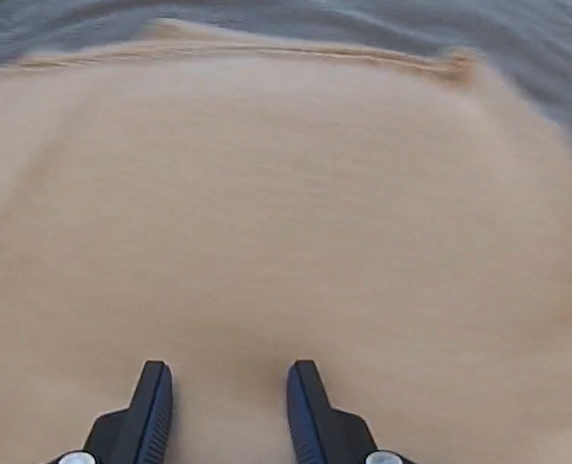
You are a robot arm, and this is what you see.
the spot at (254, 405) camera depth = 11.8 cm
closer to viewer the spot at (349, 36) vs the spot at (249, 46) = the spot at (249, 46)
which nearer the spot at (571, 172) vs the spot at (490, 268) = the spot at (490, 268)
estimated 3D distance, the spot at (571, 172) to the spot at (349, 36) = 18.7 cm
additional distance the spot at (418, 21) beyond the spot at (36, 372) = 22.0 cm
